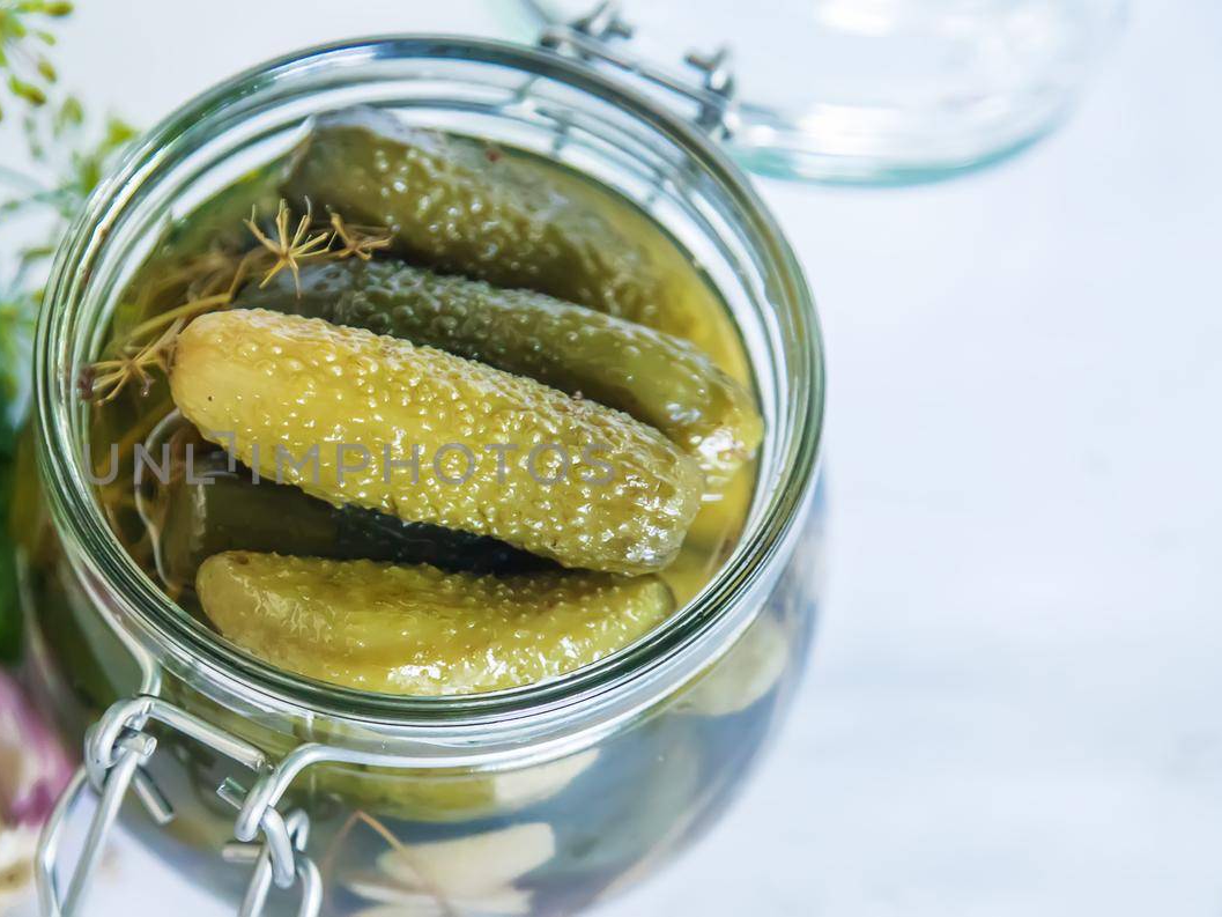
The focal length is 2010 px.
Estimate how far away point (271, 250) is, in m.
0.280
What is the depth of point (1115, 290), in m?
0.418
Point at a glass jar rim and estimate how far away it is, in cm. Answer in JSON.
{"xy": [434, 712], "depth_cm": 24.8}
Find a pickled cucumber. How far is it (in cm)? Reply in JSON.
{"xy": [434, 438], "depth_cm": 25.1}
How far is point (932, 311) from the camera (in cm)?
41.1
